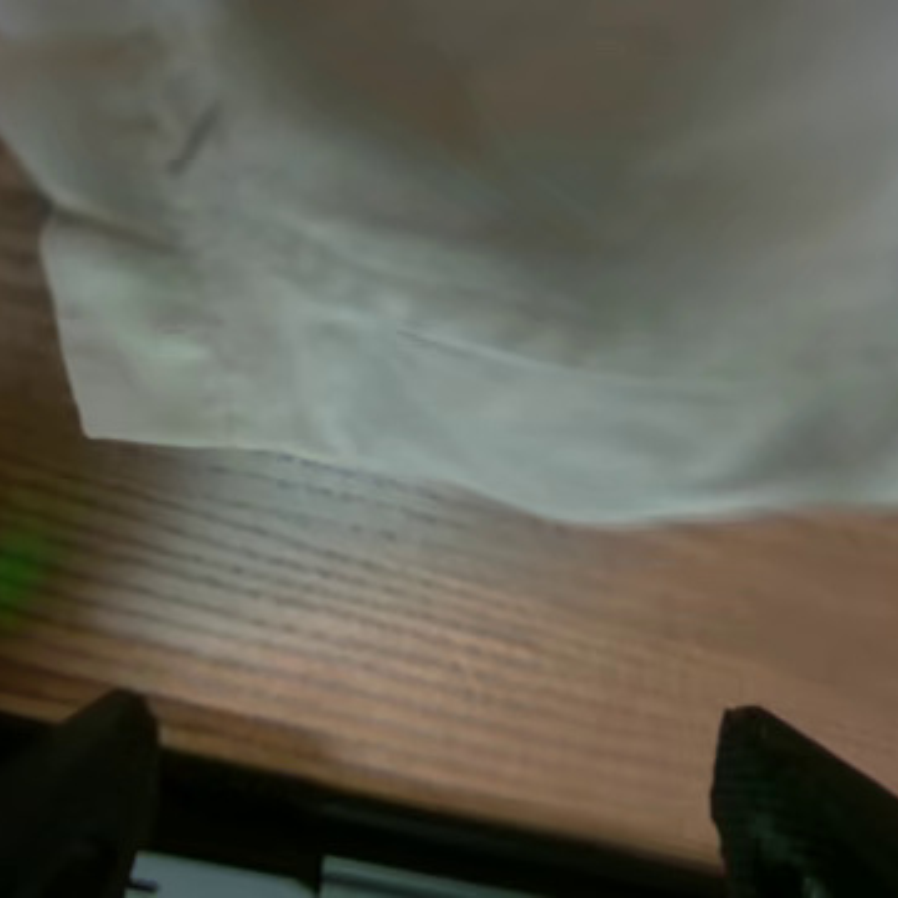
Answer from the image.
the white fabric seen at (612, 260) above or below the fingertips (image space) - above
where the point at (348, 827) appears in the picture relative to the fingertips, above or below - below
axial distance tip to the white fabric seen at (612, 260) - 5.3 centimeters
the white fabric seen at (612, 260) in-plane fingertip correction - right by 2.7 centimeters, up by 4.4 centimeters
